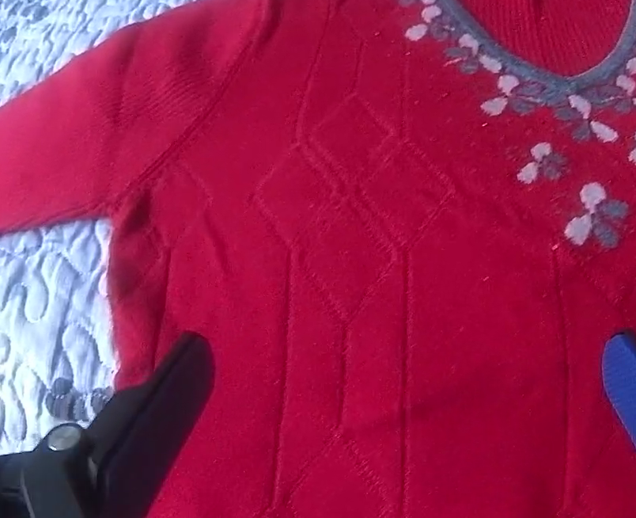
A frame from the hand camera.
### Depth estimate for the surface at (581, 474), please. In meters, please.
0.142

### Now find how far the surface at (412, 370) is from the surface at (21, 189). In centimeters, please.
25.7

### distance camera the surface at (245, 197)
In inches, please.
8.8

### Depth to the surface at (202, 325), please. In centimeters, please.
20.3

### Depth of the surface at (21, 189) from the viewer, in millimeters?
268

